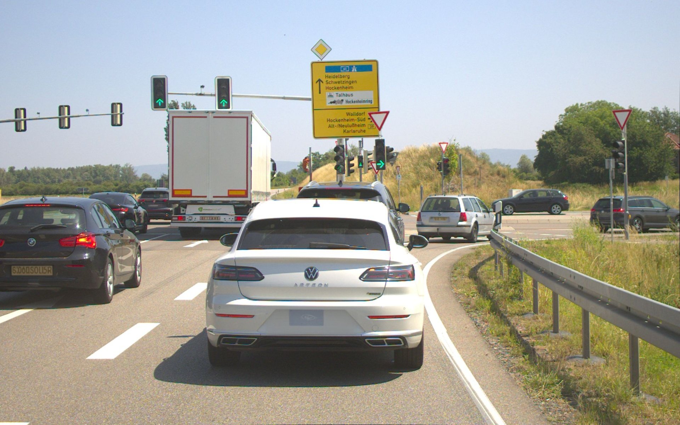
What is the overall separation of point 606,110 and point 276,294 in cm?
3459

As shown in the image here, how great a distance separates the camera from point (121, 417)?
8.16 metres

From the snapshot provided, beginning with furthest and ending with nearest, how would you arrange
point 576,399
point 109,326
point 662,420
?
point 109,326 → point 576,399 → point 662,420

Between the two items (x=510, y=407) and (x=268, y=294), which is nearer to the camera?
(x=510, y=407)

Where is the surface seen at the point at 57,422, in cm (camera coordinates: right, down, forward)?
(-182, 138, 790)

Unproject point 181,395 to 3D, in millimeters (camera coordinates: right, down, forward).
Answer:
(-1166, 1385, 9034)

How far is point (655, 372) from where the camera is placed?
410 inches

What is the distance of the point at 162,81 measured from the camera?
47.2 m

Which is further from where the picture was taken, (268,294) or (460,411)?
(268,294)

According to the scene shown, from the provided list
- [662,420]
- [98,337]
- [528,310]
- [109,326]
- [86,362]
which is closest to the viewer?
[662,420]

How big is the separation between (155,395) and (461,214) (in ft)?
87.1

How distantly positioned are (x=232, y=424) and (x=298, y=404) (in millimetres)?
865

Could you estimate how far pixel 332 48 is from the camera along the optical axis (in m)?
47.3

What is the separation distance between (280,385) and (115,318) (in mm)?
5527

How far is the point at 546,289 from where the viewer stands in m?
15.1

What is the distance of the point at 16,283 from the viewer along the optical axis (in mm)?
15032

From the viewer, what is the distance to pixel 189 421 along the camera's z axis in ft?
26.5

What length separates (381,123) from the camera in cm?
4741

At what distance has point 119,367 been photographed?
10.4 metres

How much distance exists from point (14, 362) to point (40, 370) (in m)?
0.56

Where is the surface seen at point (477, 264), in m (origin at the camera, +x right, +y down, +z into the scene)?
(2.86, 1.14, 24.87)

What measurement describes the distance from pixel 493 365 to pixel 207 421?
348 centimetres

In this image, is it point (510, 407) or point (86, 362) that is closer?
point (510, 407)
